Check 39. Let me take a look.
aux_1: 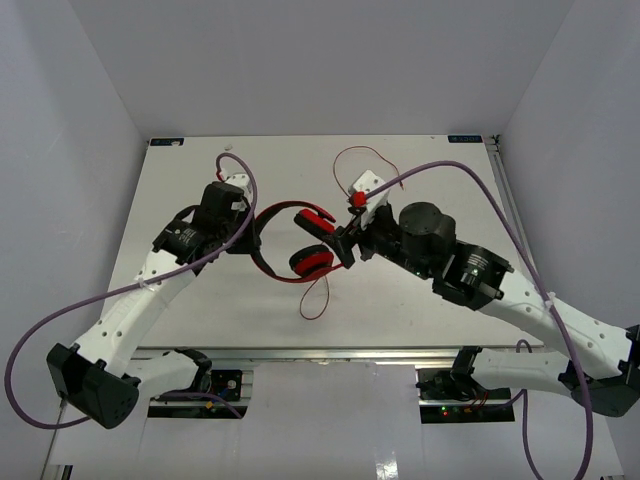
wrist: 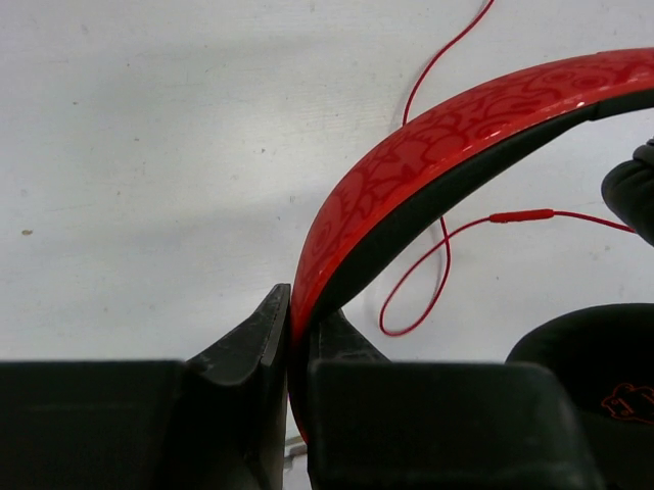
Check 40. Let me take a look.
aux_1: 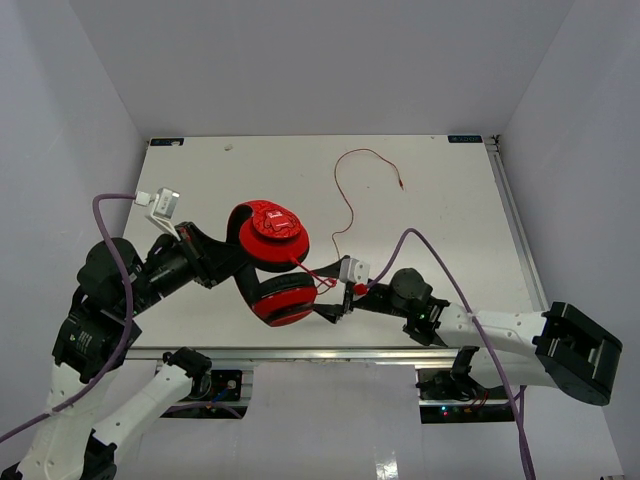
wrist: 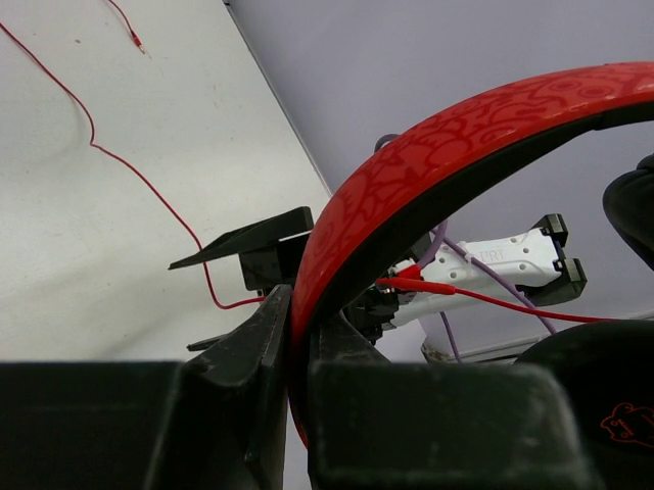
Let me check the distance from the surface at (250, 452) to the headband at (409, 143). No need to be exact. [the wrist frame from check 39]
7 cm.
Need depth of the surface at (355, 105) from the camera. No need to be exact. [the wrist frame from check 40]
87 cm.
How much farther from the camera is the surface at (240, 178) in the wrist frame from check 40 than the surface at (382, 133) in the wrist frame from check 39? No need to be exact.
37 cm.
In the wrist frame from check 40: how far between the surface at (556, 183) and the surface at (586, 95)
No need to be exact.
75 cm.
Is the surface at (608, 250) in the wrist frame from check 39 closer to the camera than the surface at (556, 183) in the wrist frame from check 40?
Yep.
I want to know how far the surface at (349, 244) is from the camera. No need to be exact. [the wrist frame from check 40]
9 cm.
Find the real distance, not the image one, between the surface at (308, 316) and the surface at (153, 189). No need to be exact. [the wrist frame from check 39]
25 cm.
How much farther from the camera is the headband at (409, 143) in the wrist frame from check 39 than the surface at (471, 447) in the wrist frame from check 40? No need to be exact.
6 cm.
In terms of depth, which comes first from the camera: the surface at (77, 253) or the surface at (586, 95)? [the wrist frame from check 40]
The surface at (586, 95).
